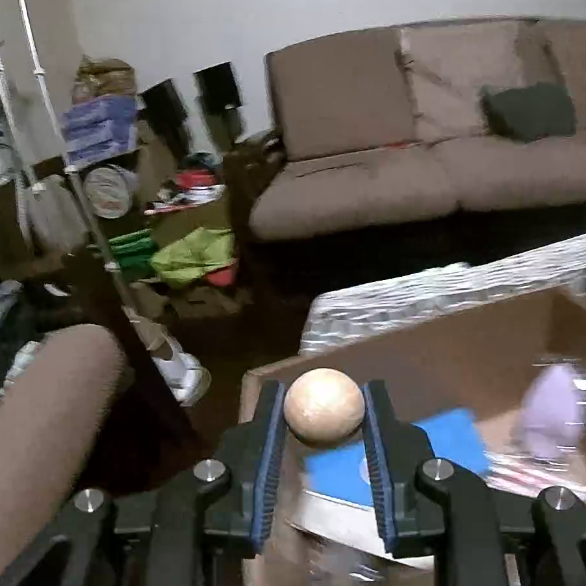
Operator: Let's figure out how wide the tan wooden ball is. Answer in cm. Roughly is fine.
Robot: It's about 2 centimeters across.
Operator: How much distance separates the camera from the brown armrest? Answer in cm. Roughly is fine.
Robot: It's about 48 centimeters away.
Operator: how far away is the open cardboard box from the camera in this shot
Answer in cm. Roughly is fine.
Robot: It's roughly 33 centimeters from the lens.
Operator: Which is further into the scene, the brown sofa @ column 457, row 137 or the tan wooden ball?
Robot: The brown sofa is the farther one.
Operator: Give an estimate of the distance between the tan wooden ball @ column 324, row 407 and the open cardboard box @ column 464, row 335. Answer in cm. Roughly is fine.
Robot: 25 centimeters or so.
